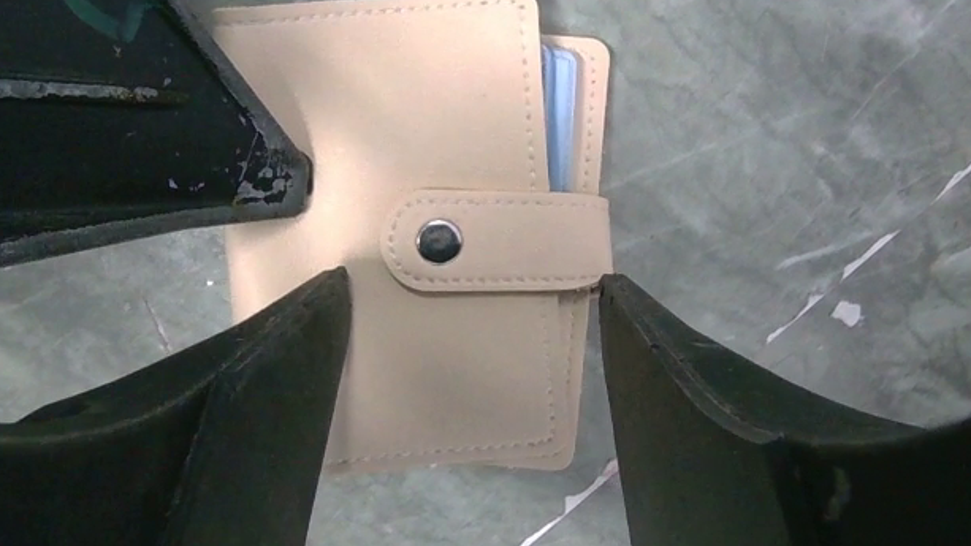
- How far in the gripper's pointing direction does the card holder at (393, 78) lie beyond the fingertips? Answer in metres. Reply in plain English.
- Measured along the approach axis, the fingertips are short of the card holder at (393, 78) by 0.033 m.
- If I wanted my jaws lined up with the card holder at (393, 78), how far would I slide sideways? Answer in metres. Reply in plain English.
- Relative to the jaws, the side-to-side position of the card holder at (393, 78) is 0.017 m left.
